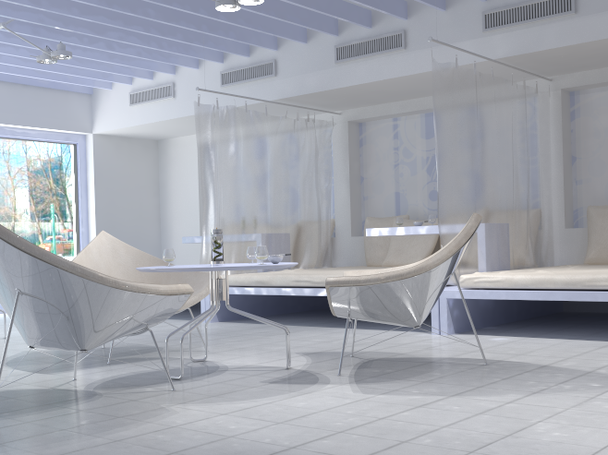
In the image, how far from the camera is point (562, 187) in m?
7.04

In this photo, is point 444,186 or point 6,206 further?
point 6,206

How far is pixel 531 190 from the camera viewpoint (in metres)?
6.74

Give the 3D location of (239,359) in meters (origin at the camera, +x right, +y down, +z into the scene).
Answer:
(-0.36, 0.73, 4.52)

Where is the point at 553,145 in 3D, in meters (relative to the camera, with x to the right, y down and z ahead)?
(2.12, -0.70, 7.09)

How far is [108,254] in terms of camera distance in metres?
5.14

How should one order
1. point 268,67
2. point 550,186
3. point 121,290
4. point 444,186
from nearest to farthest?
point 121,290 < point 444,186 < point 550,186 < point 268,67

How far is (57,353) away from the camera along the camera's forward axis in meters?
4.97

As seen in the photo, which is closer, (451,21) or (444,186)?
(444,186)

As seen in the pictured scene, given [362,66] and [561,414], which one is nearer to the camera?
[561,414]

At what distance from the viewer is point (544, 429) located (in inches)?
105

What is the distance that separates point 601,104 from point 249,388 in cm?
475

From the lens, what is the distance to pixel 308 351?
4.80 metres

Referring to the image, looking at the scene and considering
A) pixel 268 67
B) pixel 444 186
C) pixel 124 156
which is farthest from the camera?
pixel 124 156

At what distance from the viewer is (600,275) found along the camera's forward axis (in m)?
4.86

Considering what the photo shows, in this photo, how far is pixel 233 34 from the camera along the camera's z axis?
284 inches

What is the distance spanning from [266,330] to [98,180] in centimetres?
424

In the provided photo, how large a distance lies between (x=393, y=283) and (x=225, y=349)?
1607 millimetres

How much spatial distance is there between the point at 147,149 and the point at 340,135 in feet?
9.21

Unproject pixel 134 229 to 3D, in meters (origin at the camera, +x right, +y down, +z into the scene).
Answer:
(-2.06, 0.02, 9.87)

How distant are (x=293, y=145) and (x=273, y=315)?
1644 mm

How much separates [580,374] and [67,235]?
8730 millimetres

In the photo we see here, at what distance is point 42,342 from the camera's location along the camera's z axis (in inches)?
135
